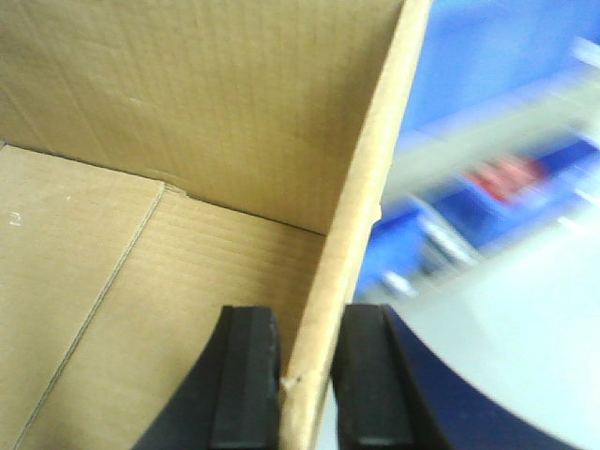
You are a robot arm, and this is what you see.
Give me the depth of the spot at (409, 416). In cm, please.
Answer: The camera is 7.6 cm from the spot at (409, 416).
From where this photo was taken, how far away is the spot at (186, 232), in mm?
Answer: Looks like 328 mm.
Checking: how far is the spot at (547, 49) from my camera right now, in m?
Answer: About 0.592 m.
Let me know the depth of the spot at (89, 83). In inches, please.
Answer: It's roughly 10.8 in from the lens.
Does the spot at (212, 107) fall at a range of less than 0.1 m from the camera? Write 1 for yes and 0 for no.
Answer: 0
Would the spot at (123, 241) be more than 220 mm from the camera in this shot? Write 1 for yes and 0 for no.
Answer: 1
